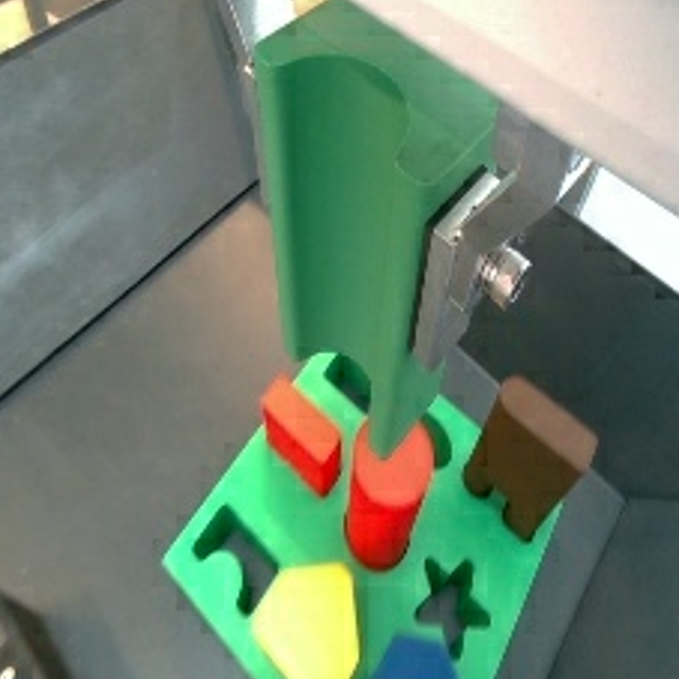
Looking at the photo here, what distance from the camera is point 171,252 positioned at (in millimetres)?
555

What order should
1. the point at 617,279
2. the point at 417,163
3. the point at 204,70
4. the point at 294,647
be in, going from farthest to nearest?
the point at 204,70
the point at 617,279
the point at 294,647
the point at 417,163

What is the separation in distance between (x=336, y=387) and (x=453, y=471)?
0.129 metres

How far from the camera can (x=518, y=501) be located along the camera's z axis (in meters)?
0.345

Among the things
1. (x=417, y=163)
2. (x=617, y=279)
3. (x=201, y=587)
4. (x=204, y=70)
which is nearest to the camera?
(x=417, y=163)

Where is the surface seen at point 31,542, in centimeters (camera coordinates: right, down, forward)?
(-27.3, 13.5, 40.5)

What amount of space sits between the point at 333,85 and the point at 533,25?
7.1 cm

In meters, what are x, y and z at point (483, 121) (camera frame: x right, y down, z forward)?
(0.034, -0.039, 0.111)

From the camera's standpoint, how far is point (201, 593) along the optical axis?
34.4 cm

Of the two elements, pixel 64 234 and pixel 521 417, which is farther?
pixel 64 234

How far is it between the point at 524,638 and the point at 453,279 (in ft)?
1.155

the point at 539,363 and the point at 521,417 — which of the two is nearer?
the point at 521,417

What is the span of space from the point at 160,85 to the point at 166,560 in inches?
16.11

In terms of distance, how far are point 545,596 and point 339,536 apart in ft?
0.609

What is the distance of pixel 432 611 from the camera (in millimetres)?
381

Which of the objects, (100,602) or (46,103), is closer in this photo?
(100,602)

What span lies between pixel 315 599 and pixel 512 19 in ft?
0.926

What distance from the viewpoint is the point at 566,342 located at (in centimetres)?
42.3

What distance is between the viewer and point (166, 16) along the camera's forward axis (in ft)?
1.808

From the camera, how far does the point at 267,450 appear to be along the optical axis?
396mm

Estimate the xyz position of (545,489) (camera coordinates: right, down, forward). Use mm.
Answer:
(141, 77, 318)

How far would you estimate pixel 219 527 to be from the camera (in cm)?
38.4

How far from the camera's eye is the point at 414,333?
0.451 ft
